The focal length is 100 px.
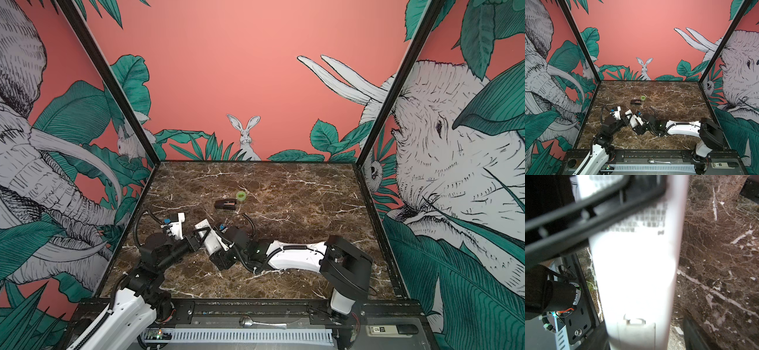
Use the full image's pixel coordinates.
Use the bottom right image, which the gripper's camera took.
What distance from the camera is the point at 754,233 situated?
159 millimetres

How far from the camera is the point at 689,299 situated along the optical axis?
167mm

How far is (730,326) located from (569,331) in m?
0.324

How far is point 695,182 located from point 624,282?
12.16 inches

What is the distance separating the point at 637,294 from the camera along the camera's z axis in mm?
57

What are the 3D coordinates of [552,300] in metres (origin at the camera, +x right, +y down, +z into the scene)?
(-0.182, 0.073, 0.211)

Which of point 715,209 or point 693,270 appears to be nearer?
point 693,270

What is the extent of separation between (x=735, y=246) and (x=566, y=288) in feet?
1.180

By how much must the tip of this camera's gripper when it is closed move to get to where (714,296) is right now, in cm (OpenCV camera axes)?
(11.5, -0.1, 6.2)

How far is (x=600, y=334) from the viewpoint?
0.069 m

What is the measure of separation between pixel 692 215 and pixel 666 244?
0.719 feet

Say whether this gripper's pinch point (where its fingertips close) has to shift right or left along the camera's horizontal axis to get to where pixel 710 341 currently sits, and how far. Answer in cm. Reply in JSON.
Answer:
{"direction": "right", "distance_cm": 4.1}

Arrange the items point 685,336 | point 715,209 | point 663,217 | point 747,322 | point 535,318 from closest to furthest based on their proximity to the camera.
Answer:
point 663,217
point 685,336
point 747,322
point 715,209
point 535,318

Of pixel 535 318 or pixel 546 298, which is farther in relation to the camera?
pixel 535 318

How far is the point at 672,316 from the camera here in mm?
170

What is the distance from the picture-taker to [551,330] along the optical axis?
0.271m

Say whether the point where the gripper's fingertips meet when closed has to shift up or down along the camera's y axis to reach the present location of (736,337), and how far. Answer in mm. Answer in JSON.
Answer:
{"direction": "down", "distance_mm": 47}

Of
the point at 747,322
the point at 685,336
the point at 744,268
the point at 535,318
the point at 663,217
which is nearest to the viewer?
the point at 663,217

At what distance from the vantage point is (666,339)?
0.068 meters

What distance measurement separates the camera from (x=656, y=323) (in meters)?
0.062

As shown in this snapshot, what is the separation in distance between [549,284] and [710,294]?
318mm

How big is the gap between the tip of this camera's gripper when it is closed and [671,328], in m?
0.102

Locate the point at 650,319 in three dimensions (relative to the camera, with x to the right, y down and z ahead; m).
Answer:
(0.005, 0.034, 0.061)

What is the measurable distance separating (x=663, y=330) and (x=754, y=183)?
0.268 meters

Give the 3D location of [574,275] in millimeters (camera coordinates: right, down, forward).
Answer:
(-190, 37, 293)

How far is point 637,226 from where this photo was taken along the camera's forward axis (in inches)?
1.77

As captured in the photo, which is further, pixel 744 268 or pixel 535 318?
pixel 535 318
